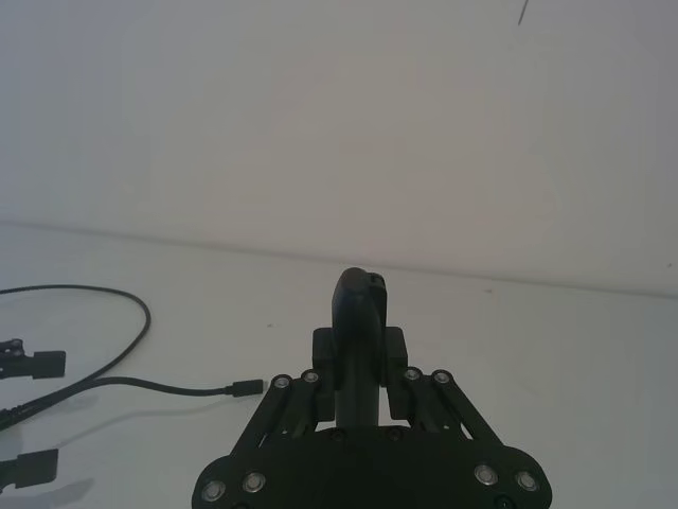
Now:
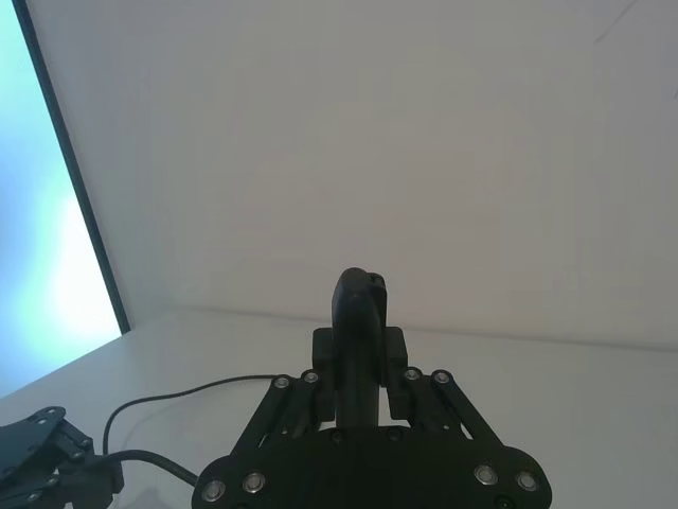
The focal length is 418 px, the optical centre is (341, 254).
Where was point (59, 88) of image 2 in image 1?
out of view
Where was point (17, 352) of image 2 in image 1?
out of view
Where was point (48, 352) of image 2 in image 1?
out of view
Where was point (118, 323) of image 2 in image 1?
out of view
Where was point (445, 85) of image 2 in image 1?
out of view
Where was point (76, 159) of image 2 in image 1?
out of view
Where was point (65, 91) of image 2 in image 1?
out of view
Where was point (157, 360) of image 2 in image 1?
out of view
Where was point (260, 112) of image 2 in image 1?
out of view
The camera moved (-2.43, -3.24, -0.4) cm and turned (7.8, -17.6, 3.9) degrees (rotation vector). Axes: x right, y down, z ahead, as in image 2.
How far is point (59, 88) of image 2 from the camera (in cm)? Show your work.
In image 1: out of view, so can't triangulate
Depth by eye: about 84.5 cm
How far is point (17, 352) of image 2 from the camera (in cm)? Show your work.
In image 1: out of view, so can't triangulate
Depth by eye: about 117.9 cm
